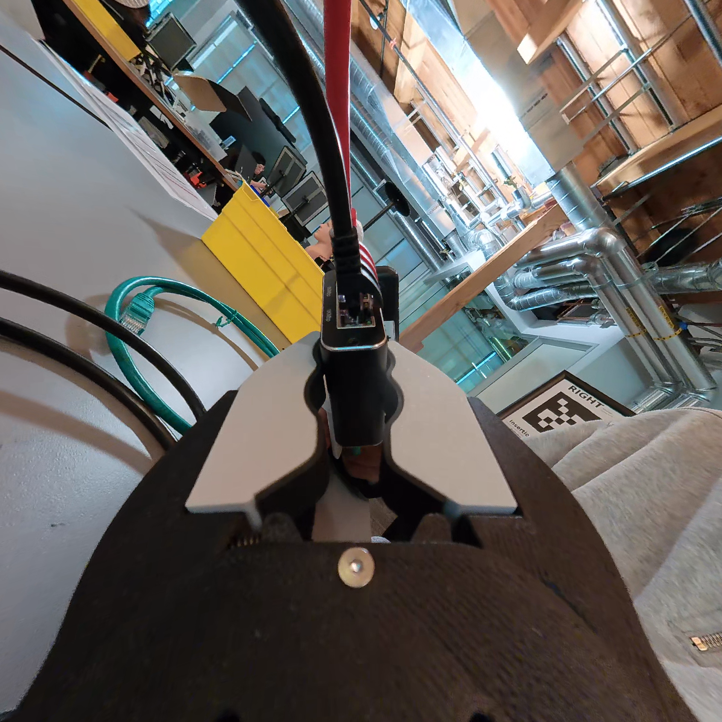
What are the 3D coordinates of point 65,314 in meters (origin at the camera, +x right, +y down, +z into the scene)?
(-0.142, -0.022, 0.146)

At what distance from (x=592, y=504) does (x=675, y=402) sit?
10.863 feet

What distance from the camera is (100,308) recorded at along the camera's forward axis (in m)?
0.168

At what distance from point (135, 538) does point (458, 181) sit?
530.3 centimetres

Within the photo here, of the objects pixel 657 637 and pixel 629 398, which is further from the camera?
pixel 629 398

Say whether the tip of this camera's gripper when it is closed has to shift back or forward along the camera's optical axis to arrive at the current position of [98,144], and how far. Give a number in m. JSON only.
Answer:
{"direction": "forward", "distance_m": 0.216}

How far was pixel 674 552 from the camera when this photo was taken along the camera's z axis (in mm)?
232

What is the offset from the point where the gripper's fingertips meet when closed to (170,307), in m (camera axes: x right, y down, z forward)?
(-0.145, -0.032, 0.089)

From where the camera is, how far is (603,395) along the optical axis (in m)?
0.854

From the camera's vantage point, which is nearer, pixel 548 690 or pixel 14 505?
pixel 548 690

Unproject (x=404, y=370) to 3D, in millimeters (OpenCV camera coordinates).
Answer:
(15, 3, 104)

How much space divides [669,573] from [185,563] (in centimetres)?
33.3

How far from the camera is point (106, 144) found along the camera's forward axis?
0.382m

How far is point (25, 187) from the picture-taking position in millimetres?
188

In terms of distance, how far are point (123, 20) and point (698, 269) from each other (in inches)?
163.46

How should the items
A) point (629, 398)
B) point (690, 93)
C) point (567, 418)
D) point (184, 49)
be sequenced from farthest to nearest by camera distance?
point (629, 398), point (184, 49), point (690, 93), point (567, 418)

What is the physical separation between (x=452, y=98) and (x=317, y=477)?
17.138ft

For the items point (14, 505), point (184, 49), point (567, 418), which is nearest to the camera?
point (14, 505)

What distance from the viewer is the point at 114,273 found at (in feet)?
0.662

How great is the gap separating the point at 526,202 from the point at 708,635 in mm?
3259

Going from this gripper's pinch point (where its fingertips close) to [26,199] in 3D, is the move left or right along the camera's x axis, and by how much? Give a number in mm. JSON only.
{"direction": "left", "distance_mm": 198}

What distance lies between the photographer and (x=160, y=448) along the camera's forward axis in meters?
0.137

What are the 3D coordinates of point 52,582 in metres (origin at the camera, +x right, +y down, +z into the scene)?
(-0.082, 0.059, 0.081)

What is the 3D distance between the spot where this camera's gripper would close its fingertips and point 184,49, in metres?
3.749

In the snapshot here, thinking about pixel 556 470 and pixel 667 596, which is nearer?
pixel 667 596

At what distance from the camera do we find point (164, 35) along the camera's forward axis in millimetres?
2454

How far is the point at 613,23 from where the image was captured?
2.039m
